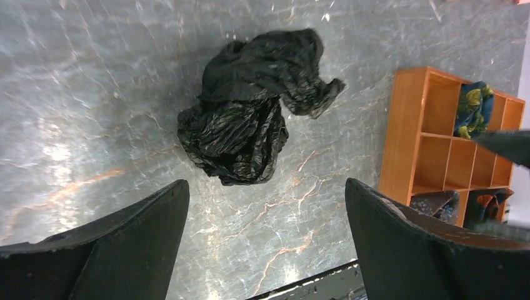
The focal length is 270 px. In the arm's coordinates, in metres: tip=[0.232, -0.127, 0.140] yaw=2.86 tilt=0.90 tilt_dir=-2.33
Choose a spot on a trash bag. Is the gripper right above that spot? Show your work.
Trash bag: at (232, 134)
Spot straight below the gripper: (218, 164)
Gap right in the picture ≈ 0.006 m
Gap up in the picture ≈ 0.025 m
Picture right, in the arm's axes = (cos(yaw), sin(yaw)) = (cos(2.86), sin(2.86)) = (-0.961, 0.278)
Picture up, in the arm's axes = (-sin(yaw), cos(yaw)) = (-0.278, -0.961)
Move = gap right * picture right + gap up * picture up = 0.006 * (-0.961, 0.278) + 0.025 * (-0.278, -0.961) = (-0.013, -0.022) m
Target = tip + move = (0.232, -0.127) + (-0.013, -0.022) = (0.219, -0.149) m
Length of the move = sqrt((-0.013)^2 + (-0.022)^2) = 0.026 m
Lined up (within 0.02 m)? 0.026 >= 0.02, so no
